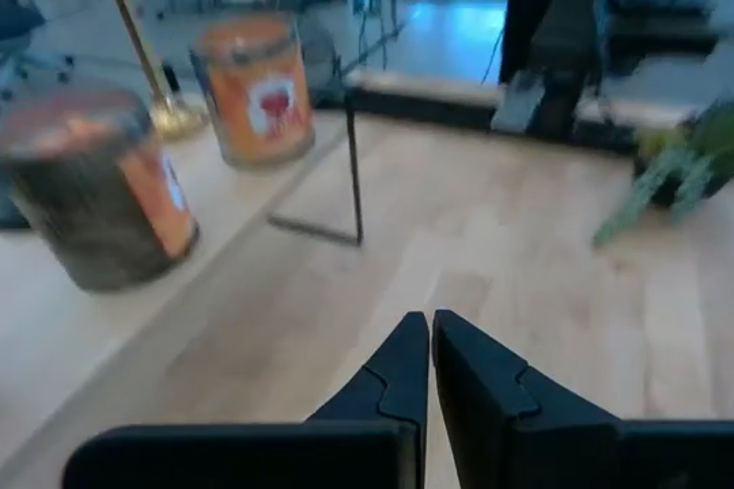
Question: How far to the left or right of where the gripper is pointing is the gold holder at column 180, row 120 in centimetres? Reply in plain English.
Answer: Just about 19.3 cm to the left.

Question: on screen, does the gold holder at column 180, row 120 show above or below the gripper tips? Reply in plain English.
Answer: In the 2D image, the gold holder at column 180, row 120 is above the gripper tips.

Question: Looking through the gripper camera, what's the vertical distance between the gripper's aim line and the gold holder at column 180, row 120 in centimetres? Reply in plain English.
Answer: Jog 3.1 cm up.

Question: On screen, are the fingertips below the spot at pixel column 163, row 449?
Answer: No.

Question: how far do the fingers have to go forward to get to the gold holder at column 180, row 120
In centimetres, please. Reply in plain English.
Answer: About 30.8 cm along the axis.

